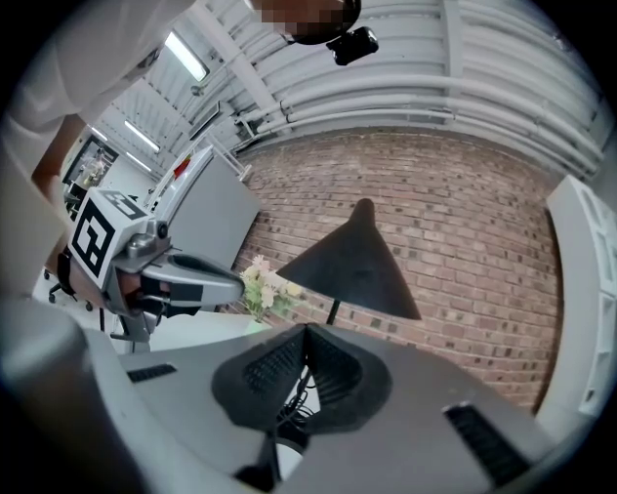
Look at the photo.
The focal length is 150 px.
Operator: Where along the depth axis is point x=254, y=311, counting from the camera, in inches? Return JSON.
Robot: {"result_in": 15.6}
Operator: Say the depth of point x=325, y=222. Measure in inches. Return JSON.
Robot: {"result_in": 34.6}
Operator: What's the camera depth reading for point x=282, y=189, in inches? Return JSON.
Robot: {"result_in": 46.0}
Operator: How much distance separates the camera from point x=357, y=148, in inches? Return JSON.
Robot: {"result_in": 40.6}
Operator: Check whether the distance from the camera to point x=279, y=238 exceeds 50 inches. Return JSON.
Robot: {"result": false}
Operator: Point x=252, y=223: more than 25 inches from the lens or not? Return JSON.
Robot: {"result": true}
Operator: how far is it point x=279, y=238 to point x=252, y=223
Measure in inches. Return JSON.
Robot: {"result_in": 10.8}
